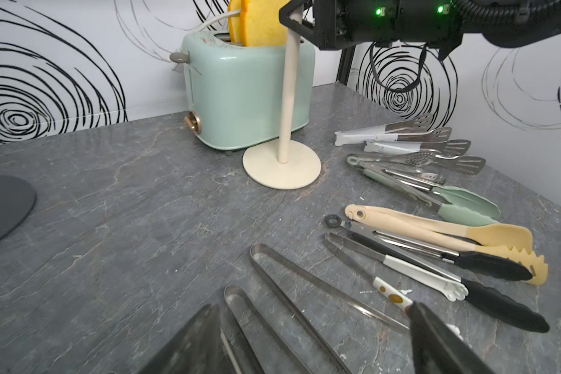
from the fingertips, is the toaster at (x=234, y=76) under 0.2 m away Nope.
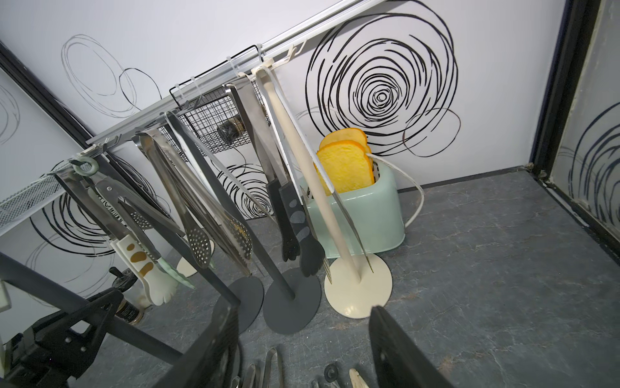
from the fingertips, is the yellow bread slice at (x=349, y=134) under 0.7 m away Yep.
